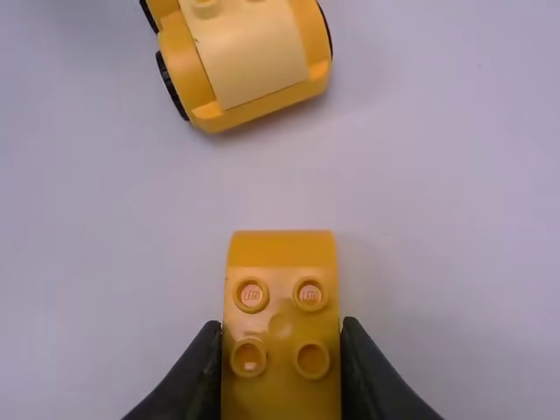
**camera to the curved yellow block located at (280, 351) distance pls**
9.0 cm.

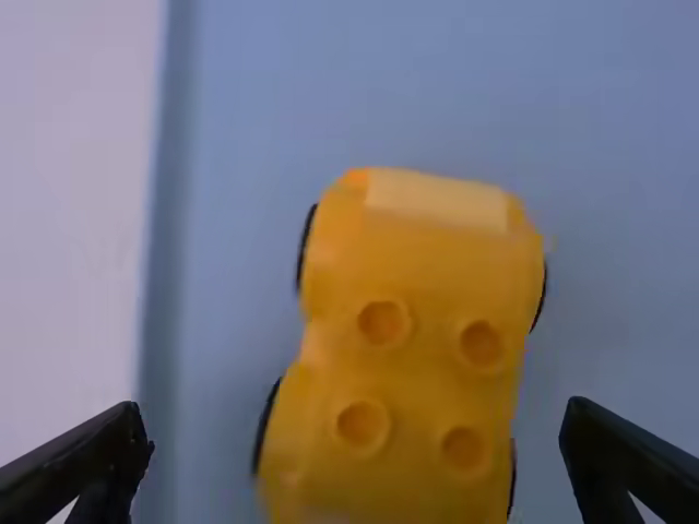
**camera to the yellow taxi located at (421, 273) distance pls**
7.4 cm.

